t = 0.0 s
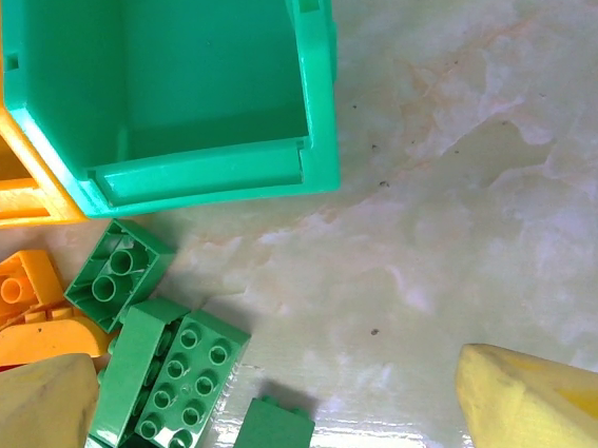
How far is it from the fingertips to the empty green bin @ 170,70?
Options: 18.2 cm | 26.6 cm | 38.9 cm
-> 18.2 cm
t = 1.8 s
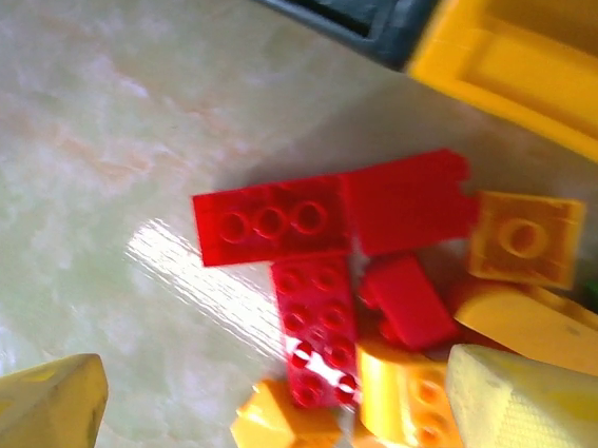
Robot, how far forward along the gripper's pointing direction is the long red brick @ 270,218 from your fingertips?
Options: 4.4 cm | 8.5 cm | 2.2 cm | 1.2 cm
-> 8.5 cm
